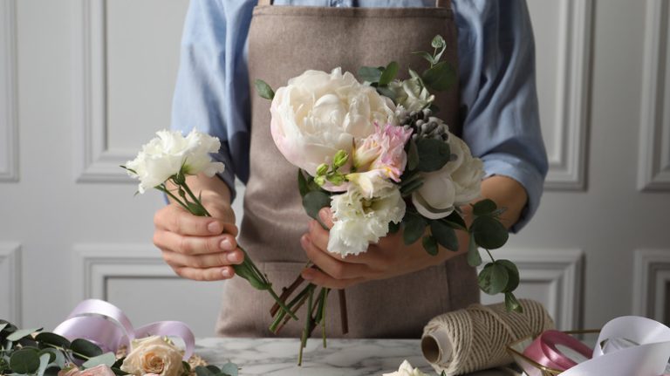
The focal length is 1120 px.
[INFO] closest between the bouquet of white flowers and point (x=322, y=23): The bouquet of white flowers.
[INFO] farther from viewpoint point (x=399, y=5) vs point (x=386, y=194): Point (x=399, y=5).
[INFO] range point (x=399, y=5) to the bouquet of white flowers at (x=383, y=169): 0.64 metres.
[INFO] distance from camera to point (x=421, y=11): 1.73 metres.
